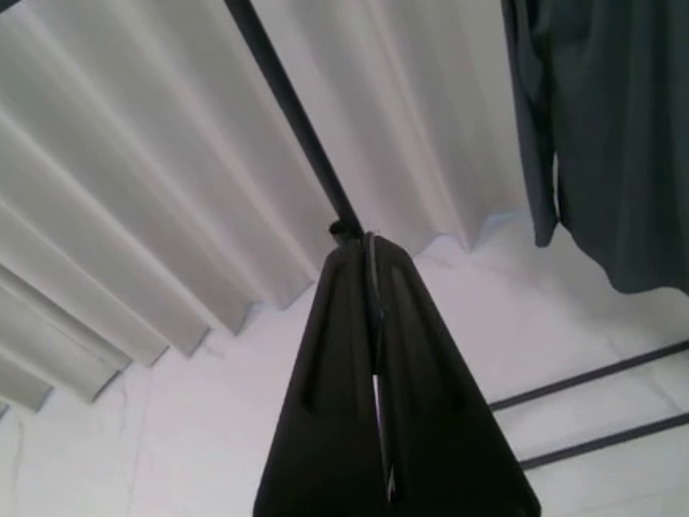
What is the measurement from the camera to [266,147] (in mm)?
1260

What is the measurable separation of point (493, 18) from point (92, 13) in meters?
0.812

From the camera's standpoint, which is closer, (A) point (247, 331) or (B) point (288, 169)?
(B) point (288, 169)

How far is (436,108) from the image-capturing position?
1.212 metres

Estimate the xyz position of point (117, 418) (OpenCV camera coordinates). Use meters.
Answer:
(-0.719, 0.508, 1.575)

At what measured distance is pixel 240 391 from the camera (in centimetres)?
147.0

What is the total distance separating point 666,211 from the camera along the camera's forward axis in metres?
0.701

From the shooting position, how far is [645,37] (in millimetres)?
549

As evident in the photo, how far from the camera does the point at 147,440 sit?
1477 mm

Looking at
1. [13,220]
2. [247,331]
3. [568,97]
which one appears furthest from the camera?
[247,331]

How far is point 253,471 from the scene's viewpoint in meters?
1.258

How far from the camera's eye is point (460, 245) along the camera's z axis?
1506 mm

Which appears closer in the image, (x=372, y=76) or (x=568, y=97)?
(x=568, y=97)

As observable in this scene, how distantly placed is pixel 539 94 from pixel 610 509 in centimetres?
78.2

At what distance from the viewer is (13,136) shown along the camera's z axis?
44.08 inches

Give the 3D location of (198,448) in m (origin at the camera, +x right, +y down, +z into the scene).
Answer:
(-0.406, 0.528, 1.391)

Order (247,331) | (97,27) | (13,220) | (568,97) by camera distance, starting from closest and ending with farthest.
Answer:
1. (568,97)
2. (97,27)
3. (13,220)
4. (247,331)

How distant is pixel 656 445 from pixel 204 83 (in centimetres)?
118.5

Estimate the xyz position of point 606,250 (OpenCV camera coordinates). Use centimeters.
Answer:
(41.7, -1.2, 83.6)

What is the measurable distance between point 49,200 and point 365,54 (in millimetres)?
835

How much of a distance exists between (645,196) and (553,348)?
0.599 meters

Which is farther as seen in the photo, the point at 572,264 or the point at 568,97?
the point at 572,264

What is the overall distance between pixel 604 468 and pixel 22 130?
1.408 metres
